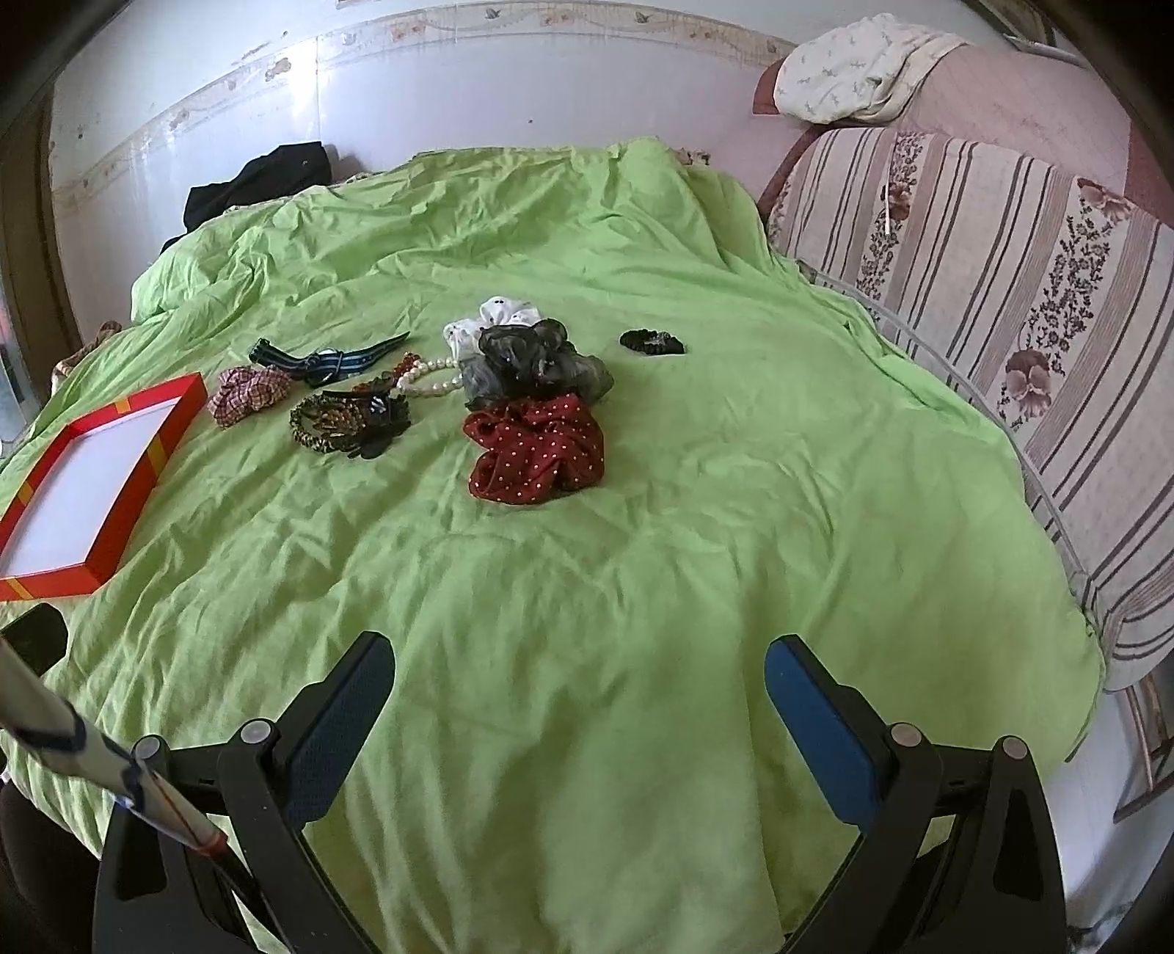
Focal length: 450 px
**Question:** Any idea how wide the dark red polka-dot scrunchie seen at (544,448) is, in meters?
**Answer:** 0.069 m.

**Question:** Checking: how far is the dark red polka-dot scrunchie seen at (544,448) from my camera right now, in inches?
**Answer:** 9.3 in.

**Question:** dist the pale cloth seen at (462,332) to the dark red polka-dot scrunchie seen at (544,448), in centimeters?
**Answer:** 17.9 cm.

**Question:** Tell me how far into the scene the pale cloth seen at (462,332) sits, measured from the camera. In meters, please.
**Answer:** 0.349 m.

